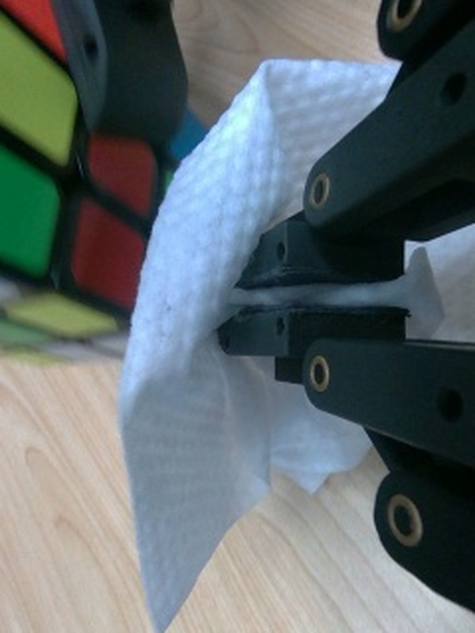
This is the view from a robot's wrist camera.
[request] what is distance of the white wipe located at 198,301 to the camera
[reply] ~8.6 centimeters
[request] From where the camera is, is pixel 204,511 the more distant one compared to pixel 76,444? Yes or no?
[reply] No
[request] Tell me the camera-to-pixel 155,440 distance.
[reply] ~8.6 centimeters
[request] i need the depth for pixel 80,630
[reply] ~18.4 centimeters
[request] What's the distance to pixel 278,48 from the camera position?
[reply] ~18.4 centimeters
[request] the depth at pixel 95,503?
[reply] ~19.3 centimeters
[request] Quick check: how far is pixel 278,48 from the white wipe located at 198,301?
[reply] ~14.7 centimeters
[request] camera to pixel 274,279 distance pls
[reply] ~8.3 centimeters
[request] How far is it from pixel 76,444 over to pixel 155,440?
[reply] ~14.0 centimeters
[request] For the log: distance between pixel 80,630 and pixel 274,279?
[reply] ~19.7 centimeters
